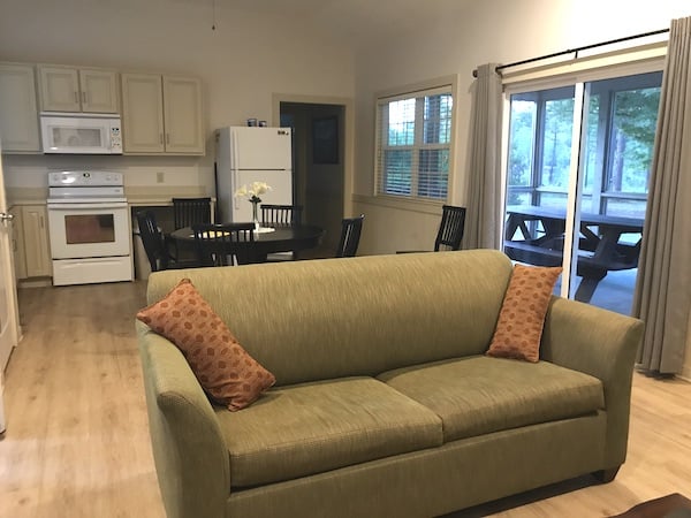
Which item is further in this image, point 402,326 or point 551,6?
point 551,6

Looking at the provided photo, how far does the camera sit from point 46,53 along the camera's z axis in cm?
568

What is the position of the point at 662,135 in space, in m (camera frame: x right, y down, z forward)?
(1.85, -0.72, 3.32)

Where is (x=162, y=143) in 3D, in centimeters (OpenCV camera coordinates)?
(-192, -122, 600)

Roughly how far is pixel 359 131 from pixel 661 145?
430cm

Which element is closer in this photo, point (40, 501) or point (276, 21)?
point (40, 501)

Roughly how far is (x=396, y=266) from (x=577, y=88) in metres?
2.36

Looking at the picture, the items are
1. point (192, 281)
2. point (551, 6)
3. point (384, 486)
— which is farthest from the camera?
point (551, 6)

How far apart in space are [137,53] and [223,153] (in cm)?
137

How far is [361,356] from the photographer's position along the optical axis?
7.92 ft

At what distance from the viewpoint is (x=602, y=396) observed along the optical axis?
2268mm

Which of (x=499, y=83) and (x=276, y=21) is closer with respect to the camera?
(x=499, y=83)

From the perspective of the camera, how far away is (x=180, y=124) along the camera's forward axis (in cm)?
603

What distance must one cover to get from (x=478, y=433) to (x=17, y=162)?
5.50 m

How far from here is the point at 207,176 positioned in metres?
6.52

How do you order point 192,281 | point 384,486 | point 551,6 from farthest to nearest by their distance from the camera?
point 551,6
point 192,281
point 384,486

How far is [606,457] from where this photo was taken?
2307mm

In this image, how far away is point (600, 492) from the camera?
89.8 inches

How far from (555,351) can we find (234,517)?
1.54 m

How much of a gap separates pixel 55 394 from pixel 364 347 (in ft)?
6.11

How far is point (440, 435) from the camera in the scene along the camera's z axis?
197 cm

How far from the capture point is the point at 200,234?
374 centimetres

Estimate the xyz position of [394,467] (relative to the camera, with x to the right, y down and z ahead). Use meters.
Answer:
(0.16, 0.70, 1.90)
